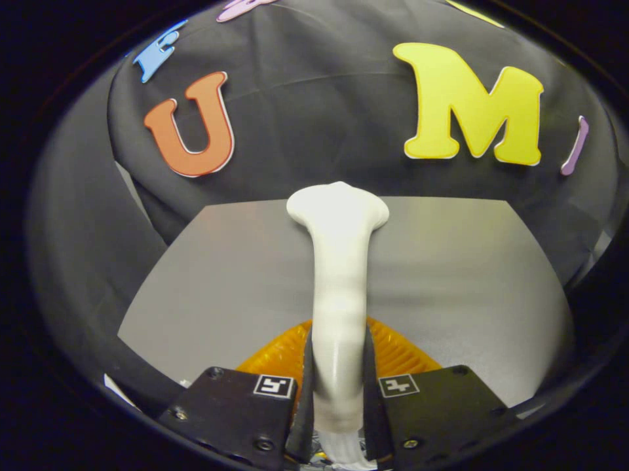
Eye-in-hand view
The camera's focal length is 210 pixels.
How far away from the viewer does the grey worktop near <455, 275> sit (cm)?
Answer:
14.5 centimeters.
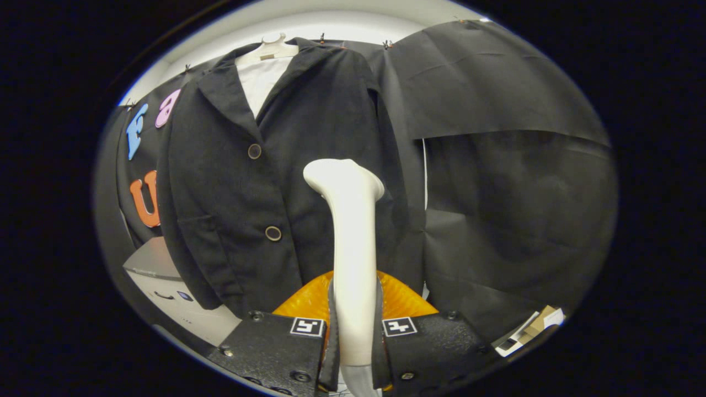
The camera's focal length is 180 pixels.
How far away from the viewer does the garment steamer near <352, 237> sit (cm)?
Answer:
12.7 centimeters.
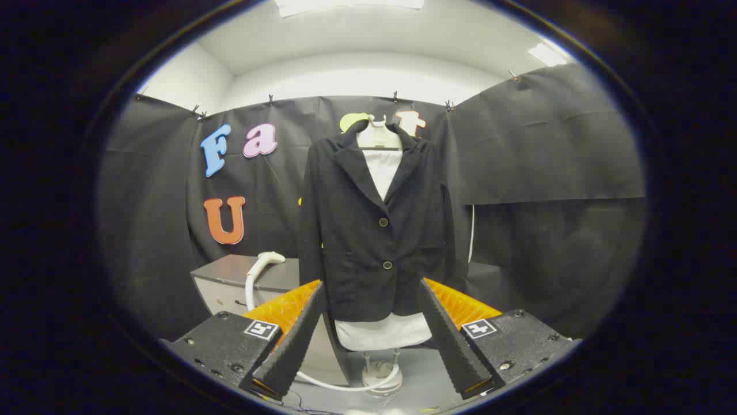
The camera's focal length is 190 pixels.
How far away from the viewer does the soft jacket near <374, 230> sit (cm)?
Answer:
45.9 centimeters.
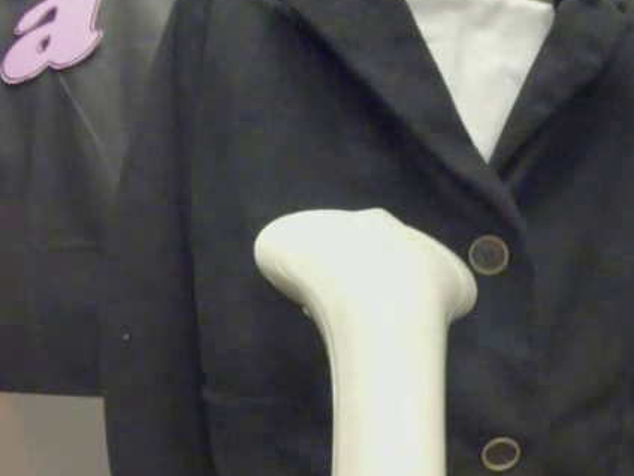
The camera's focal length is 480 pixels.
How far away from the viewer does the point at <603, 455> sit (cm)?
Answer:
22.5 centimeters.
